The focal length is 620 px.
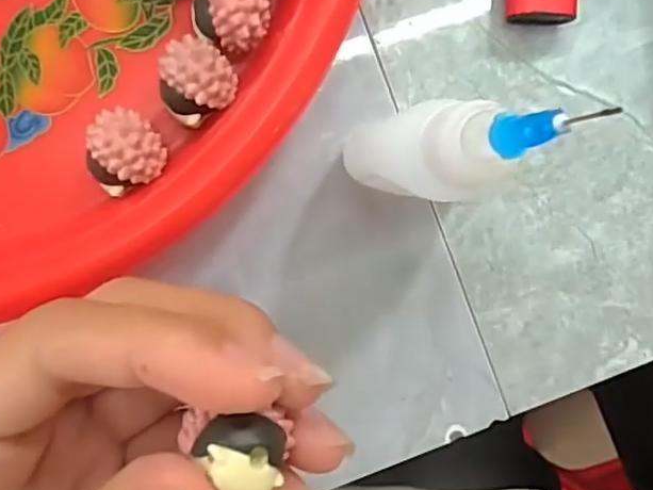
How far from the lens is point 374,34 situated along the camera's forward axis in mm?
169

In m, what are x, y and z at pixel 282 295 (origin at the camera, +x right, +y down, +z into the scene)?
(-0.012, 0.013, 0.170)

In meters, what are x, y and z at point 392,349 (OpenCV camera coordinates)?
(0.018, 0.029, 0.176)

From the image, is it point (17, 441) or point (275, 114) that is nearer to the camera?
point (17, 441)

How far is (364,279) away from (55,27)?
0.11 meters

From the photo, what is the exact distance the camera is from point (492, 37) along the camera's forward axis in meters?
0.17

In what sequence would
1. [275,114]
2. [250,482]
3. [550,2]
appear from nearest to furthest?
1. [250,482]
2. [275,114]
3. [550,2]

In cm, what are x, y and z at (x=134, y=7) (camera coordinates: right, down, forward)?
(-5.1, -6.3, 15.9)

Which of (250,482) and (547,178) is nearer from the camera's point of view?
(250,482)

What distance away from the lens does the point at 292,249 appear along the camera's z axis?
170 millimetres

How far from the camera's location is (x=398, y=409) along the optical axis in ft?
0.58

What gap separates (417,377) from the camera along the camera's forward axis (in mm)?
177

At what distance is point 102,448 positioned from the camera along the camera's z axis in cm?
13.8

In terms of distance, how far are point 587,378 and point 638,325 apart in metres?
0.02

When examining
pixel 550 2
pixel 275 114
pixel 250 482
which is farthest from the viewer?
pixel 550 2

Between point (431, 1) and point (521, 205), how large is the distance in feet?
0.20

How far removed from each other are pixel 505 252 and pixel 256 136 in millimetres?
80

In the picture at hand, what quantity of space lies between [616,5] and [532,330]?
3.68 inches

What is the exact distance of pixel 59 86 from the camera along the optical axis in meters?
0.16

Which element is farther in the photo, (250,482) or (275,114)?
(275,114)

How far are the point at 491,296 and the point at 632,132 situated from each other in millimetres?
60

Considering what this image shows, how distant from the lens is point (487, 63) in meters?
0.17

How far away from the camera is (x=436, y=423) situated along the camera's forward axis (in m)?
0.18
